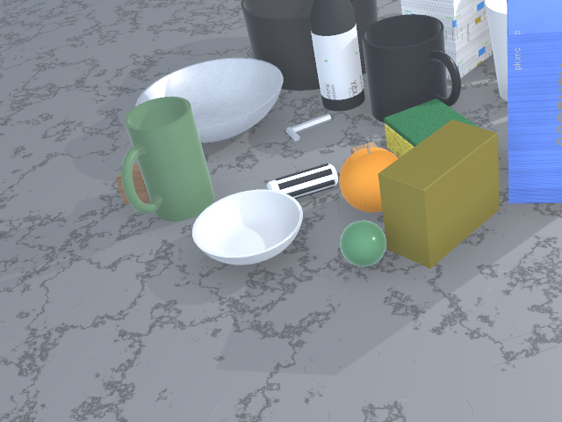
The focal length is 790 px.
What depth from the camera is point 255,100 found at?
959 millimetres

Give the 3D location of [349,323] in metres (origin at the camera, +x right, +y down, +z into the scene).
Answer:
(0.055, 0.090, 0.631)

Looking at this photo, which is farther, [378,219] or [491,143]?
[378,219]

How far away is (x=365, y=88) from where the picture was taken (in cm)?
95.5

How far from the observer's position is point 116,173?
89.1 cm

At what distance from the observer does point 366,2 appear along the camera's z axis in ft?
3.103

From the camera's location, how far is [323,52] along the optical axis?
881 millimetres

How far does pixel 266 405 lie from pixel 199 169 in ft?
0.919

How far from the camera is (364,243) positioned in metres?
0.659

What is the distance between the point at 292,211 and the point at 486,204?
6.90 inches

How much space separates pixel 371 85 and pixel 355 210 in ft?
0.591

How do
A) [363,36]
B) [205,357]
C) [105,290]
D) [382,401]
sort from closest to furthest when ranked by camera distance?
[382,401] < [205,357] < [105,290] < [363,36]

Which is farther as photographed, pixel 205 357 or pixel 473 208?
pixel 473 208

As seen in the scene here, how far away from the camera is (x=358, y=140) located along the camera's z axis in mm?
859

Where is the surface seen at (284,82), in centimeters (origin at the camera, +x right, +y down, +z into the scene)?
(0.5, -16.0, 98.2)

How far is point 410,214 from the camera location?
0.648 meters

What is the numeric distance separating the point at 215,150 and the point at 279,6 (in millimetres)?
283
